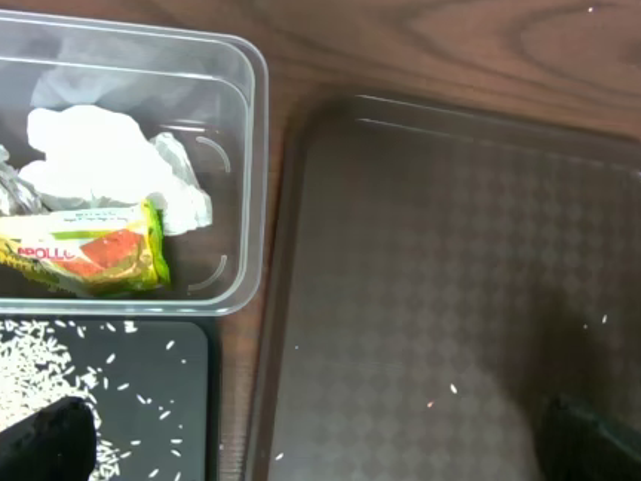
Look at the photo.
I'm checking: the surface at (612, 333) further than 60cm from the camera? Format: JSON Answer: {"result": false}
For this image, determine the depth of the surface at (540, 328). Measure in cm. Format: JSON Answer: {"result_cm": 33.4}
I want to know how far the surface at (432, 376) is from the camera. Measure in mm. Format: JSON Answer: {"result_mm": 317}
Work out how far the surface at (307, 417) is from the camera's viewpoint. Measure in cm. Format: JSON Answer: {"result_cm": 30.0}
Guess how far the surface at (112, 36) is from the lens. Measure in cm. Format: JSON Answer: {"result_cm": 22.6}
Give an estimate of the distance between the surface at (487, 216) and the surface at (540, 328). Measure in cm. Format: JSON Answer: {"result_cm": 8.6}
